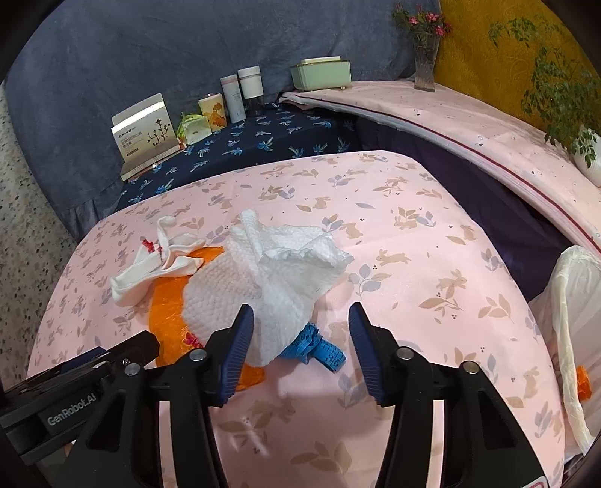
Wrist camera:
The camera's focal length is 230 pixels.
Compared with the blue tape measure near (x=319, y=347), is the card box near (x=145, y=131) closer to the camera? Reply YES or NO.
NO

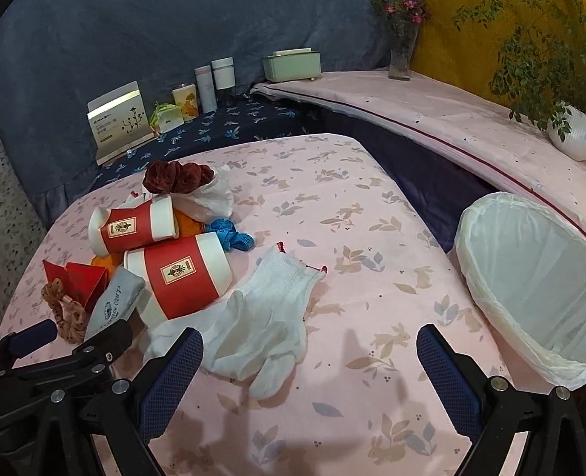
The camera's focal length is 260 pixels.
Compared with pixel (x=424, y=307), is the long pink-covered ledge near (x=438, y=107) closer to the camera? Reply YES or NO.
NO

